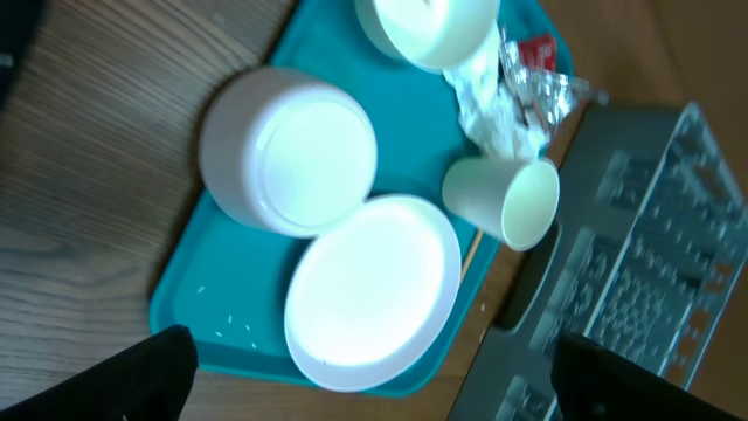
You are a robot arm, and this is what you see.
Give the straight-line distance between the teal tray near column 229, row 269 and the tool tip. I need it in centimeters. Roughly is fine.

It measures 21 centimeters.

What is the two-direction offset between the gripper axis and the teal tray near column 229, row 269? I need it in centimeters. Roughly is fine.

Go 11 centimeters to the left and 9 centimeters down.

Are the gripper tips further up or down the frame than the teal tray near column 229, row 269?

The gripper tips are further down in the frame.

